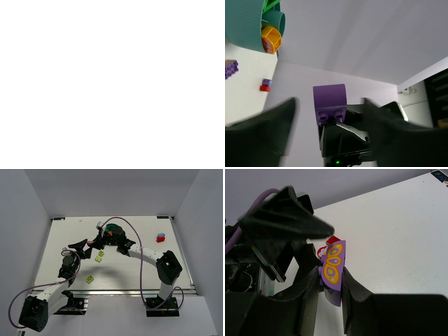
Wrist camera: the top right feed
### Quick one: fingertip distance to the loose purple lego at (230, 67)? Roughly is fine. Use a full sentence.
Measured from the fingertips, the loose purple lego at (230, 67) is 309 millimeters away.

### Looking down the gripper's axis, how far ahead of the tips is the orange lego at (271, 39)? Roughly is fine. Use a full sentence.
Measured along the approach axis, the fingertips are short of the orange lego at (271, 39) by 184 millimeters.

